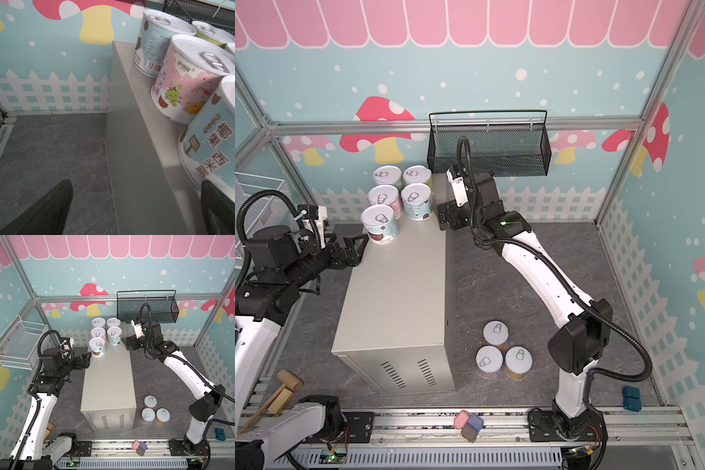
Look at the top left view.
Up or down in my own frame, to aim at the pink can at (189, 81)? Use a full sentence.
To line up on the pink can at (189, 81), the camera view shows the gripper should go up.
Before grasping the pink can at (189, 81), should you move the gripper right? Answer yes or no.
Yes.
how far till the fingertips are even with the pink can at (189, 81)
In inches, please. A rough figure will do. Use a full sentence.
In the gripper's forward direction, the gap from the tips to the pink can at (189, 81) measures 2 in.
